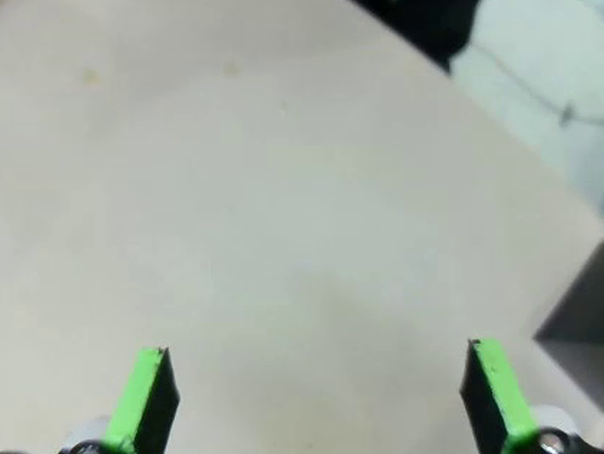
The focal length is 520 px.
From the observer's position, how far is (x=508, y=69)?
4.608 ft

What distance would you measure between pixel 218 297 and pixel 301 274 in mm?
67

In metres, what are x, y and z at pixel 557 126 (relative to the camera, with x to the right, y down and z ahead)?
(0.748, -0.291, 1.383)

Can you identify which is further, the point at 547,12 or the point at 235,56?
the point at 547,12

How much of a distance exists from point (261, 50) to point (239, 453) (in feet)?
1.087

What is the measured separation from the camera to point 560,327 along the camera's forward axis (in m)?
0.372

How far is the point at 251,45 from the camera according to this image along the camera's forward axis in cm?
42.8

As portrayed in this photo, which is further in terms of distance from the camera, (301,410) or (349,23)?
(349,23)

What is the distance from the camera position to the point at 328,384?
0.391 metres

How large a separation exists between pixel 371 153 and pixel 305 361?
0.173 meters

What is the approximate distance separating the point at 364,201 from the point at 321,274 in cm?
6.7

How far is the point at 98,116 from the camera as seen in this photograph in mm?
415

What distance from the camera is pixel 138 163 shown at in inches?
16.18

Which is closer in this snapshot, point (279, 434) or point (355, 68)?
point (279, 434)

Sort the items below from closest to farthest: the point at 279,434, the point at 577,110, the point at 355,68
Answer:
the point at 279,434 → the point at 355,68 → the point at 577,110

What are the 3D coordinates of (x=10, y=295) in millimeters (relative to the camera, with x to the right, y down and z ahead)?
(-246, 59, 393)

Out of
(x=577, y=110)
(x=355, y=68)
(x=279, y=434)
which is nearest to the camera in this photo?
(x=279, y=434)

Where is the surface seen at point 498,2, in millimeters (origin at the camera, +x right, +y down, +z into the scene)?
(611, -692, 1432)

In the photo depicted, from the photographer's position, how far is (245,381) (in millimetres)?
390

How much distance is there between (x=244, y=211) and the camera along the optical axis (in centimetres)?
40.8

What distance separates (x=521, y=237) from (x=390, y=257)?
0.382ft

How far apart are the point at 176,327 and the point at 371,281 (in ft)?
0.512

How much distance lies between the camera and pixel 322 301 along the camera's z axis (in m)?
0.401
